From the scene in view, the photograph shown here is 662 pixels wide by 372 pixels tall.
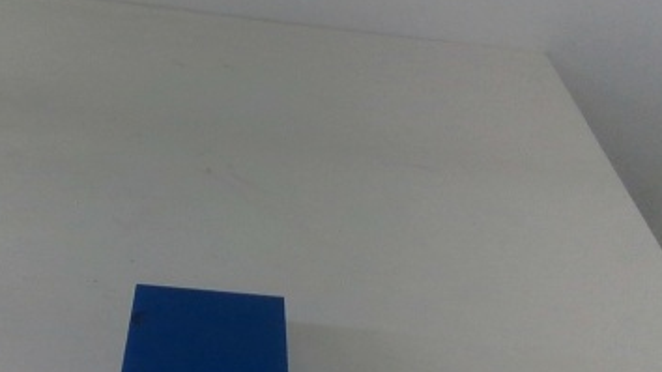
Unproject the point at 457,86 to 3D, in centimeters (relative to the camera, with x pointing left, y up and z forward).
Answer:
(-8.3, 6.6, 58.4)

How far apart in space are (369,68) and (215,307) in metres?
0.346

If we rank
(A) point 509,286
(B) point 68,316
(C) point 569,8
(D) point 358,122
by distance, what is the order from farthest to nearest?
(C) point 569,8
(D) point 358,122
(A) point 509,286
(B) point 68,316

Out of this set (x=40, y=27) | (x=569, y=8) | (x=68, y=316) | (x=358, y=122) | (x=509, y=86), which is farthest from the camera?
(x=569, y=8)

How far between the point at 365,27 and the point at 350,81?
93 mm

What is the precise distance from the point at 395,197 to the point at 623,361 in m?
0.137

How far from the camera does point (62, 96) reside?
481 mm

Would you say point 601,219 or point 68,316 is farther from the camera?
point 601,219

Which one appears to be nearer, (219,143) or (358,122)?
(219,143)

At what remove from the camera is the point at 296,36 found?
615 mm

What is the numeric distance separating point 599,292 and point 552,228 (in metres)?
0.050

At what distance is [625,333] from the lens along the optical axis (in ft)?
1.258

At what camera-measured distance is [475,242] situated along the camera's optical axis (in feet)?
1.390

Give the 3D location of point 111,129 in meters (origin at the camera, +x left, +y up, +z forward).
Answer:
(0.121, 0.031, 0.457)

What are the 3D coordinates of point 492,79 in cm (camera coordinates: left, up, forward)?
(-10.9, 7.2, 60.3)

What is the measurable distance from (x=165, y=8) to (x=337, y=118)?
18.9cm

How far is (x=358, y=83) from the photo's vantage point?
0.564 metres

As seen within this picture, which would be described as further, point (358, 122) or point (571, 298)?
point (358, 122)

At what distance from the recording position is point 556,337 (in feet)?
1.221

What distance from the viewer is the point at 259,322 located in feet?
0.865

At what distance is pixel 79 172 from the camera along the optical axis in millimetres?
414

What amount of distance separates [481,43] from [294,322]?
36.9 cm

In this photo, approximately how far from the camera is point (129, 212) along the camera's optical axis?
393 mm
